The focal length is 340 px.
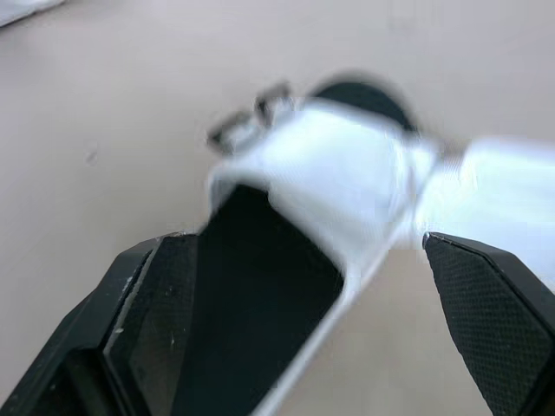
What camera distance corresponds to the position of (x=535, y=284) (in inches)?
2.64

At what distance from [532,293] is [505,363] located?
1.5 centimetres

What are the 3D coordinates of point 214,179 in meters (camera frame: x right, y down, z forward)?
(-0.029, -0.013, 0.157)

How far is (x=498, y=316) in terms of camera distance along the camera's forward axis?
0.224ft

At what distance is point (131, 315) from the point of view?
0.059 metres

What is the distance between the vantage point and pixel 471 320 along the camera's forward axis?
0.078 metres

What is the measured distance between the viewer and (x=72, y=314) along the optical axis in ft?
0.200

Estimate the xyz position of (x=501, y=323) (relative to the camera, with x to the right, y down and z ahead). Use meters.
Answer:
(0.045, 0.023, 0.067)

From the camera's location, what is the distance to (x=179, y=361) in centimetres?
7.8

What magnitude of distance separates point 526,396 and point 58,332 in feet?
0.278

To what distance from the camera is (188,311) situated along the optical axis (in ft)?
0.290

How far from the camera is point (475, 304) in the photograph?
0.076 metres

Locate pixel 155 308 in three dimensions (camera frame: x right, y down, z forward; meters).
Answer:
(-0.024, 0.020, 0.067)

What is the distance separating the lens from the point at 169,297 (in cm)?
7.5
